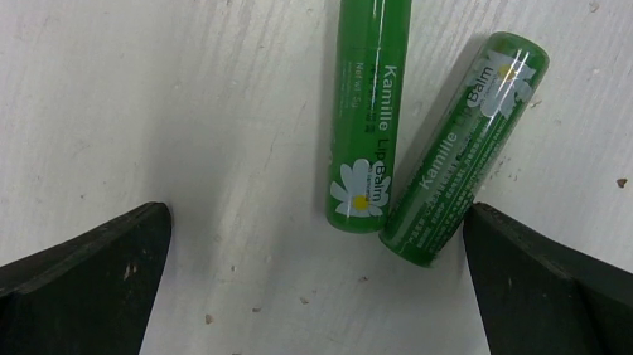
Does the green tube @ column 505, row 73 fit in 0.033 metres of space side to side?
Yes

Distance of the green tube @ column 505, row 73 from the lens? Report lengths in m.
0.129 metres.

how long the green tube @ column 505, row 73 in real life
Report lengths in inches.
close to 2.6 inches

